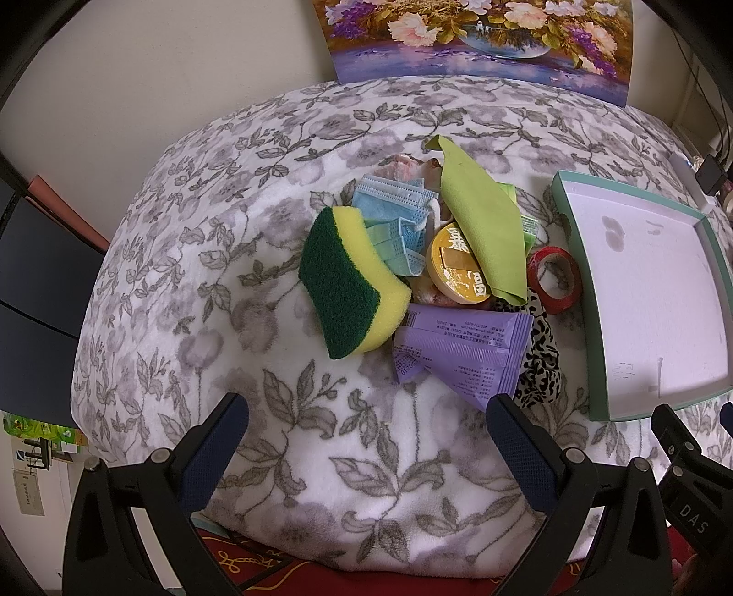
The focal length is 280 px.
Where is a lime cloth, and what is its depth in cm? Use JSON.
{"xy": [481, 220], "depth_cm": 15.3}
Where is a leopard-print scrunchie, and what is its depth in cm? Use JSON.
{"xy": [541, 361], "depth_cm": 15.5}
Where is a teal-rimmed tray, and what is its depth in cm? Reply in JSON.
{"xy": [574, 239], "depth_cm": 18.7}
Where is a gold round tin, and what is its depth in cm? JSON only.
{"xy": [453, 266], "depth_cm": 15.1}
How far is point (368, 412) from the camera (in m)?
0.201
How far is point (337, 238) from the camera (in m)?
0.181
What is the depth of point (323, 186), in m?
0.290
